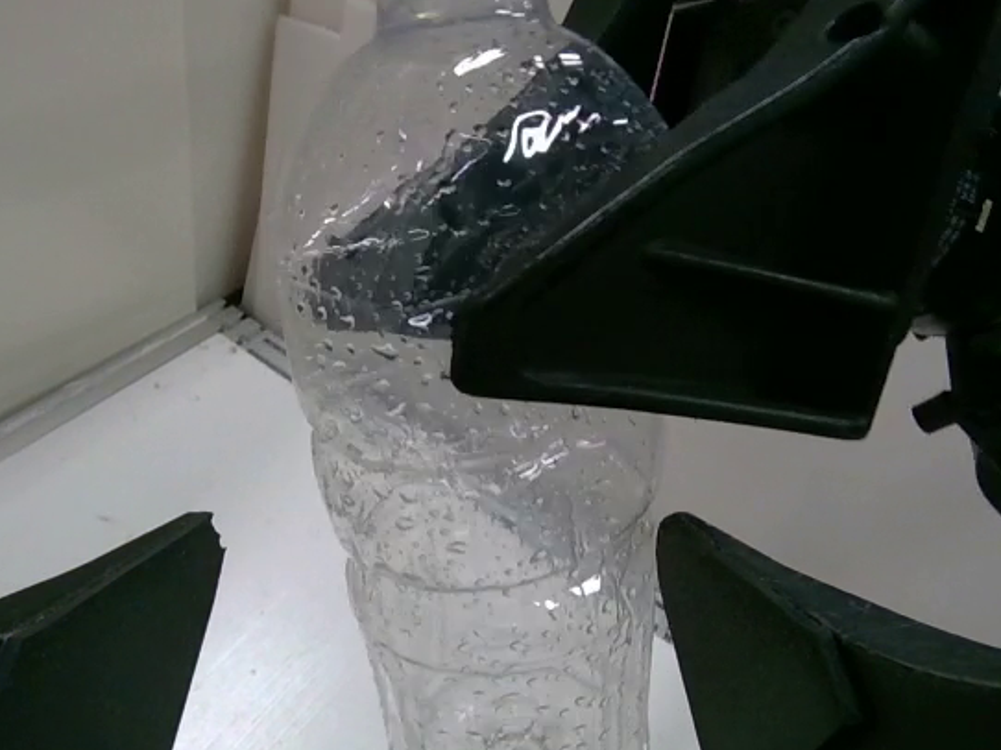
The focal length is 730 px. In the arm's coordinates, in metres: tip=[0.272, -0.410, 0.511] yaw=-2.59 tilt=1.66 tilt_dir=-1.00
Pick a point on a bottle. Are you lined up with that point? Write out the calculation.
Bottle: pixel (447, 141)
Going straight down, the gripper lands at: (435, 526)
Gap right in the image ≈ -0.014 m
Gap up in the image ≈ 0.018 m
Image right, in the arm's axes = (cos(yaw), sin(yaw)) = (cos(-2.59), sin(-2.59)) = (-0.852, -0.524)
Image up, in the arm's axes = (-sin(yaw), cos(yaw)) = (0.524, -0.852)
Move = gap right × image right + gap up × image up = -0.014 × (-0.852, -0.524) + 0.018 × (0.524, -0.852) = (0.021, -0.008) m
New position = tip + move = (0.272, -0.410) + (0.021, -0.008) = (0.293, -0.418) m
Length of the move = √(0.021² + (-0.008)²) = 0.022 m
Lined up (within 0.02 m)? 0.022 ≥ 0.02, so no
